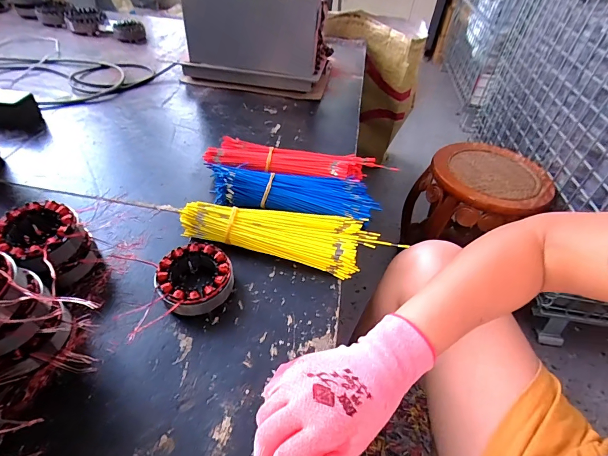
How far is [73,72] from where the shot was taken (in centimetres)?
84.0

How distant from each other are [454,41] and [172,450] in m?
2.65

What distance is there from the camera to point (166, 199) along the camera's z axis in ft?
1.77

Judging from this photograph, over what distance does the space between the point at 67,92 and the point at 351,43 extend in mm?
812

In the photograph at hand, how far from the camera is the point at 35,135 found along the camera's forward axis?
651 mm

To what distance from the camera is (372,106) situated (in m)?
1.37

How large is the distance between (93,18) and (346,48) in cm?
77.1

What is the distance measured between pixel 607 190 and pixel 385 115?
2.447 feet

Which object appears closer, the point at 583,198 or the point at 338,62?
the point at 583,198

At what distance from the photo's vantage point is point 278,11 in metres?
0.75

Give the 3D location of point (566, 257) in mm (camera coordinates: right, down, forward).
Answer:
(231, 26, 314)

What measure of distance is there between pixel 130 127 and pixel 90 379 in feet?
1.68

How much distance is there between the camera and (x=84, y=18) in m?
1.04

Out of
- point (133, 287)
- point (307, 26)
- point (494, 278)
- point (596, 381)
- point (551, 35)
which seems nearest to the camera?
point (494, 278)

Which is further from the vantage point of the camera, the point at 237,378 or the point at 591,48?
the point at 591,48

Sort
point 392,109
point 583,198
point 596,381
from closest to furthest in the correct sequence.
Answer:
point 583,198 → point 596,381 → point 392,109

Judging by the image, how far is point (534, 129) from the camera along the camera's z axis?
1111 millimetres

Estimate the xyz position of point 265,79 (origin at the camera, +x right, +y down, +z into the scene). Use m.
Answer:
(-0.092, -0.349, 0.823)

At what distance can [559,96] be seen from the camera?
3.325 ft

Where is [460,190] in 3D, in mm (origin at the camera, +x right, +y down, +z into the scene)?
(408, -98, 923)

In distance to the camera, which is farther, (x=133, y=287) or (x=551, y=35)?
(x=551, y=35)

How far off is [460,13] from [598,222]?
2.38 metres

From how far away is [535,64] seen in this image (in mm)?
1142
